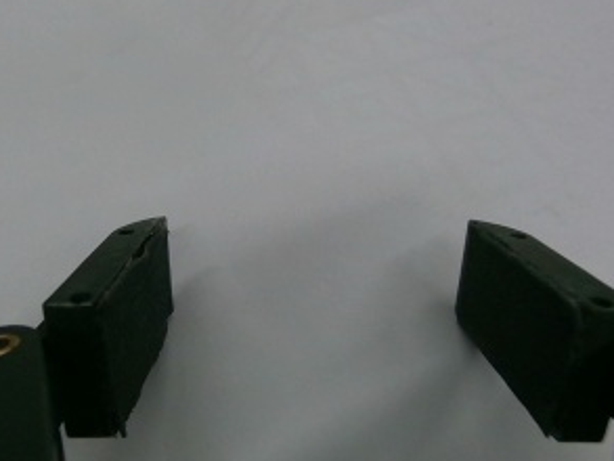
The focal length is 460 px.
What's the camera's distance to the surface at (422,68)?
14.9 cm

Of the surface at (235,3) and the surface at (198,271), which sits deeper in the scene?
the surface at (235,3)

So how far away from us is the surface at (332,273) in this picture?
11.4 cm

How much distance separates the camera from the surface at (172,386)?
10.0 cm

